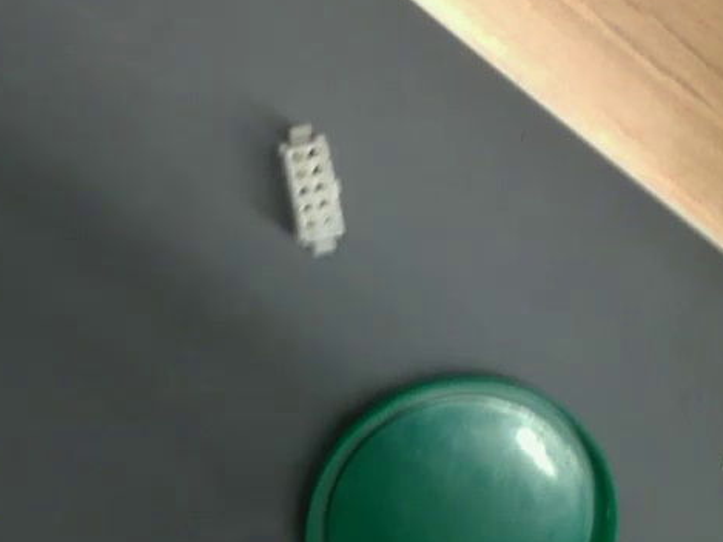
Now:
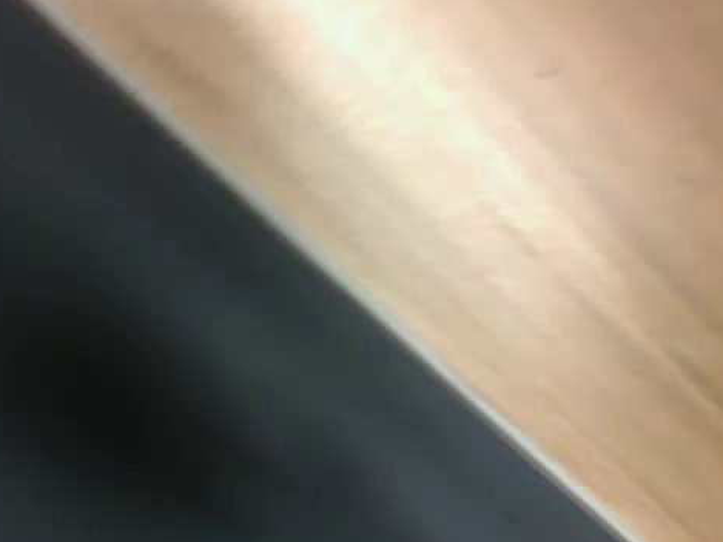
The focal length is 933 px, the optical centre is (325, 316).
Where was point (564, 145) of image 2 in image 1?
out of view
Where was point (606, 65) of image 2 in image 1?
out of view
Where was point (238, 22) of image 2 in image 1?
out of view
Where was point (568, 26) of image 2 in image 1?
out of view
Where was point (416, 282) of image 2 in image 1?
out of view
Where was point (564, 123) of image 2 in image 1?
out of view
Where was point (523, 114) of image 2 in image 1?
out of view
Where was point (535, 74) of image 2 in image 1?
out of view
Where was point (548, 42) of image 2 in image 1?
out of view
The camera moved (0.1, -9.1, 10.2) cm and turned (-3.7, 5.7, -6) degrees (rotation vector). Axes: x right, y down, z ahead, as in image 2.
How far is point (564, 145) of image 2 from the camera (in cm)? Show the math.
Same point in image 1: out of view, so can't triangulate
Depth by eye: about 13.0 cm
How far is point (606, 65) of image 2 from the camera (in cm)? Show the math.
Same point in image 1: out of view, so can't triangulate
Depth by eye: about 12.7 cm
